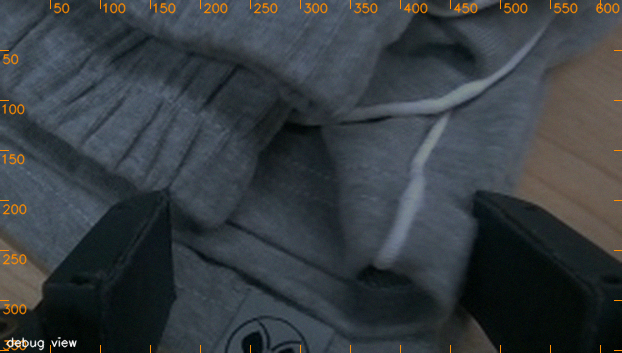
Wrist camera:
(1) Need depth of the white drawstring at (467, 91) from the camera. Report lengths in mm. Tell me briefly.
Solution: 104 mm from the camera.
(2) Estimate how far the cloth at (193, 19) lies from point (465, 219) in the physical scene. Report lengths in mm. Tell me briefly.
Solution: About 62 mm apart.
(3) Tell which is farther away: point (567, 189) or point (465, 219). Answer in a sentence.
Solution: Point (567, 189) is more distant.
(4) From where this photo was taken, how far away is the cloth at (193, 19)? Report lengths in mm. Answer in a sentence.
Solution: I'd estimate 96 mm.
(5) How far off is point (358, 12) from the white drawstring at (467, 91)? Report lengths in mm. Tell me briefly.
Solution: Just about 28 mm.
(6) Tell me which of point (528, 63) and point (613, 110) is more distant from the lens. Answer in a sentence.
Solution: The farther one is point (613, 110).
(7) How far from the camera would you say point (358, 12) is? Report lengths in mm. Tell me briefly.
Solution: Roughly 95 mm.
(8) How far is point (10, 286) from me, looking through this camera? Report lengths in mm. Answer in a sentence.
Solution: The depth is 104 mm.
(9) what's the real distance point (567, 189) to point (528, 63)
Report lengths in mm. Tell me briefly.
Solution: Looks like 38 mm.
